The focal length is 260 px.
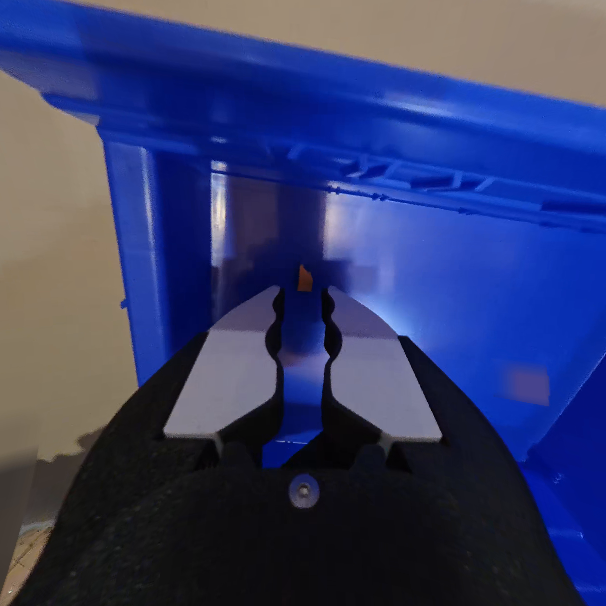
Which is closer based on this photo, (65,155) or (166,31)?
(166,31)

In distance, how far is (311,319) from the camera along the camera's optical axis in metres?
0.163

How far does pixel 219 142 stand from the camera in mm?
68

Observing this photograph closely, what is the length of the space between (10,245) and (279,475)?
7.48 inches

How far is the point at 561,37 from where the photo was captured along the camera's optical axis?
11.2cm

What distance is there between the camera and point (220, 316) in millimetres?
160

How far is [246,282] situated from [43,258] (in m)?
0.111

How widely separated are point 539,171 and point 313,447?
151 mm

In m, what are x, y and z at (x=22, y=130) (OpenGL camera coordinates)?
(-0.128, 0.079, -0.123)

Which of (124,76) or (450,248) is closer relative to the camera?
(124,76)

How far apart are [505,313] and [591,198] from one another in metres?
0.116

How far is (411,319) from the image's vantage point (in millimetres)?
164

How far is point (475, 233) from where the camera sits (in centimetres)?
14.3

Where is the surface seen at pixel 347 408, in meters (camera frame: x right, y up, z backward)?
(0.012, -0.028, -0.069)

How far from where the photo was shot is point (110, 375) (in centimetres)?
18.0

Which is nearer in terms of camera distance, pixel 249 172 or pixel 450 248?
pixel 249 172

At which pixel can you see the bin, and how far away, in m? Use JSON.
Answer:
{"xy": [432, 297], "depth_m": 0.158}

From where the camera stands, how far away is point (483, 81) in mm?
118
